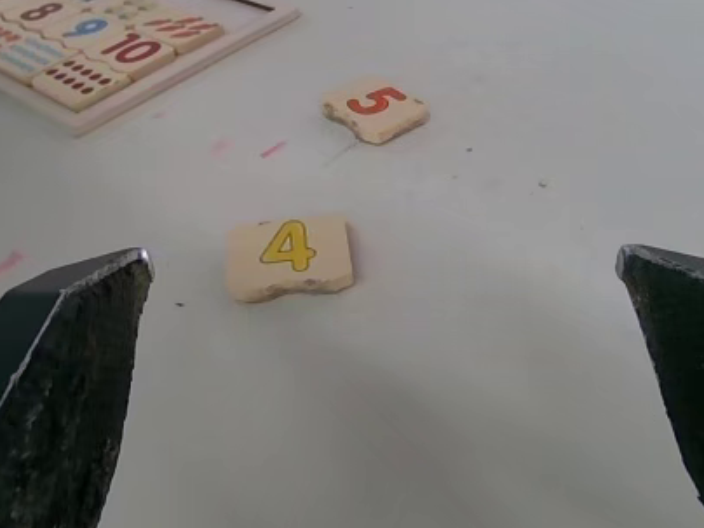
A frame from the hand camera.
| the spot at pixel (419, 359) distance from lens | 17 centimetres |
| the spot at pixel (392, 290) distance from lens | 19 centimetres |
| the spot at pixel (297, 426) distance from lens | 16 centimetres |
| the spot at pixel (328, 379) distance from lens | 17 centimetres |
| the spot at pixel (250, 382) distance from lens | 17 centimetres |
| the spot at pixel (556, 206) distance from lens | 21 centimetres |
